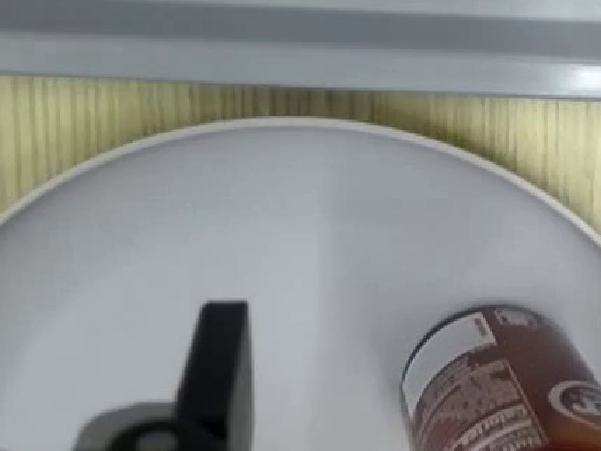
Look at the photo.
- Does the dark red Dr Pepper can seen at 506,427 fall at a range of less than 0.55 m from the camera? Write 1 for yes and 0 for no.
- 1
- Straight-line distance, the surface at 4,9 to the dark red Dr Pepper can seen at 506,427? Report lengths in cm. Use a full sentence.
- The surface at 4,9 and the dark red Dr Pepper can seen at 506,427 are 17.3 cm apart.
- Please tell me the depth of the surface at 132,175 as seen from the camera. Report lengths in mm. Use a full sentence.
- The distance from the camera to the surface at 132,175 is 292 mm.
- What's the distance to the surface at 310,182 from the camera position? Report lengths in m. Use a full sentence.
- In camera coordinates, the surface at 310,182 has a depth of 0.296 m.
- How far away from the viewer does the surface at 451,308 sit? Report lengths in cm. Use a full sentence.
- The surface at 451,308 lies at roughly 30.9 cm from the camera.
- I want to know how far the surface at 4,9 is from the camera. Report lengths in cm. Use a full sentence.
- The distance between the lens and the surface at 4,9 is 28.3 cm.
